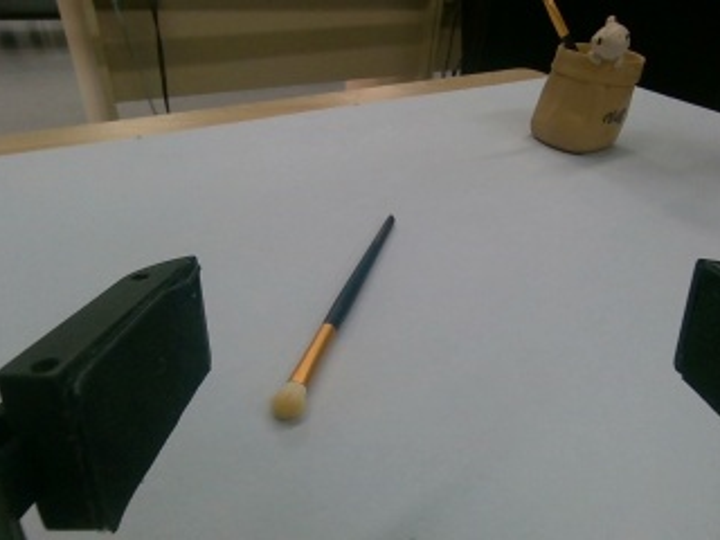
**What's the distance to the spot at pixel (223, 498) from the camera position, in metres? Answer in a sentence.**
In this image, the depth of the spot at pixel (223, 498) is roughly 0.157 metres.

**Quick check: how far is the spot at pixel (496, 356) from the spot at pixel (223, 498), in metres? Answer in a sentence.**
Taking depth into account, the spot at pixel (496, 356) and the spot at pixel (223, 498) are 0.122 metres apart.

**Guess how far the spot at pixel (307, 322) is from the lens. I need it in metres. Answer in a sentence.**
The estimated depth of the spot at pixel (307, 322) from the camera is 0.224 metres.

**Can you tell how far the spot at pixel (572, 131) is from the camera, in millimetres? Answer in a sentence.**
The spot at pixel (572, 131) has a depth from the camera of 401 millimetres.

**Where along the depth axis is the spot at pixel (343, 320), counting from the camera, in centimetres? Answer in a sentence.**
In this image, the depth of the spot at pixel (343, 320) is roughly 22.0 centimetres.

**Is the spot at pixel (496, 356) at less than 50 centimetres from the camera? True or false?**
true

